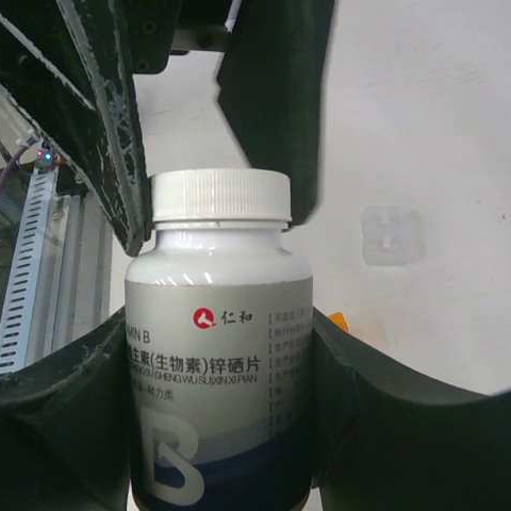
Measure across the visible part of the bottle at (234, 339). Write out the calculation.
Actual size ≈ 4.5 cm
Edge pixels: (128, 339), (310, 339)
Size in pixels = 310 - 128 = 182 px
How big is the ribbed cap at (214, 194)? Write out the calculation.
Actual size ≈ 3.4 cm
Edge pixels: (152, 195), (290, 194)
Size in pixels = √((290 - 152)² + (195 - 194)²) = 138 px
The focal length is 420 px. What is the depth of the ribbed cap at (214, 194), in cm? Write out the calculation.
Distance from the camera = focal length · actual size / size in pixels = 420 · 3.4 / 138 = 10.3 cm
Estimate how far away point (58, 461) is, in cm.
6.6
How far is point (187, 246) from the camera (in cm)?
9.6
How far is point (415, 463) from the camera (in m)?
0.058
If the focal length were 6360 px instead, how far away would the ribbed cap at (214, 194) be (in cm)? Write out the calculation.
Distance from the camera = focal length · actual size / size in pixels = 6360 · 3.4 / 138 = 156.7 cm
